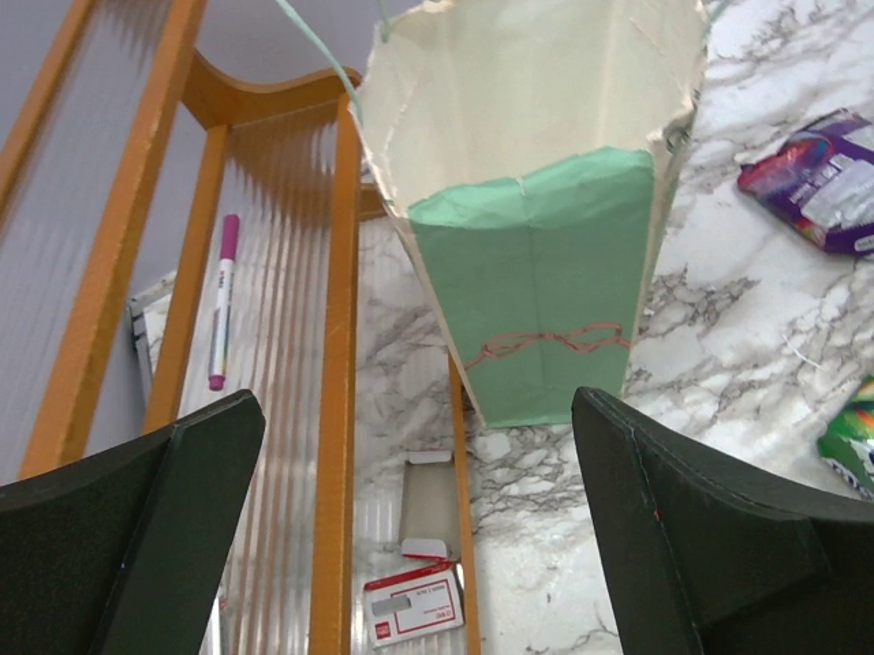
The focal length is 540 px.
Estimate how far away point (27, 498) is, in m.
0.07
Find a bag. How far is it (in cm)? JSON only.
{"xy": [526, 123], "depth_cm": 40.6}
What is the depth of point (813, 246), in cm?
44.2
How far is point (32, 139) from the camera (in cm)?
27.9
